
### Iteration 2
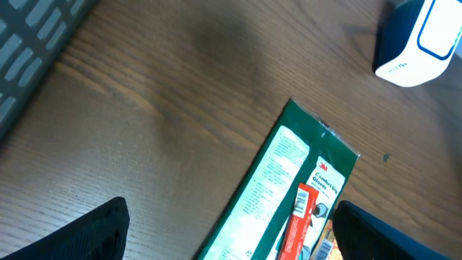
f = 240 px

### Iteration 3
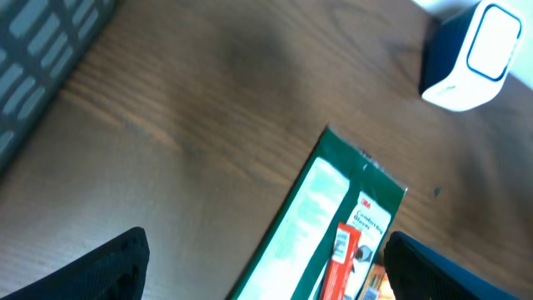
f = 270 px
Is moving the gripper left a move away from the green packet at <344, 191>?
yes
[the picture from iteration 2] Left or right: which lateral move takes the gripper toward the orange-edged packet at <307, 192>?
right
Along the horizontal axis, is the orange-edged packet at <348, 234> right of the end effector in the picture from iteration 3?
yes
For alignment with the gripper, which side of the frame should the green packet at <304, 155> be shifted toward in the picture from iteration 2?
left
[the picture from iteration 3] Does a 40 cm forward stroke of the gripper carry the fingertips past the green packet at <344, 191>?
yes
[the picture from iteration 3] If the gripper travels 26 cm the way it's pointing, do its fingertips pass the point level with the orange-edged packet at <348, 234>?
yes
